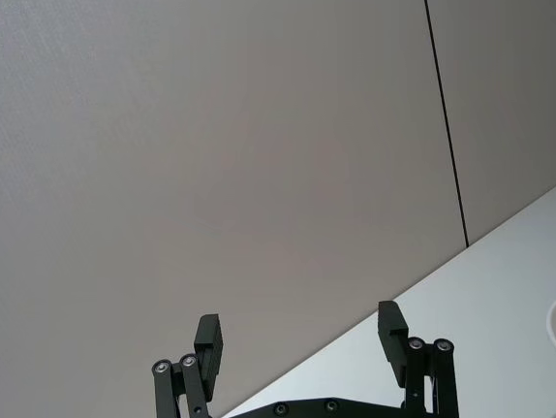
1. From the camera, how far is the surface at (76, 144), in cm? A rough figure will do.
30 cm
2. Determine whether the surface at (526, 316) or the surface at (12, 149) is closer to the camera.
the surface at (12, 149)
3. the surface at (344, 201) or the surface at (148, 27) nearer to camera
the surface at (148, 27)
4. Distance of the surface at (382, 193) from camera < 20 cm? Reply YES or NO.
NO
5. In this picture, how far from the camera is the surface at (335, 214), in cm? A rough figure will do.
43 cm
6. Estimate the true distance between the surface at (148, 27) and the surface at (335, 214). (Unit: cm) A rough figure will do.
26 cm
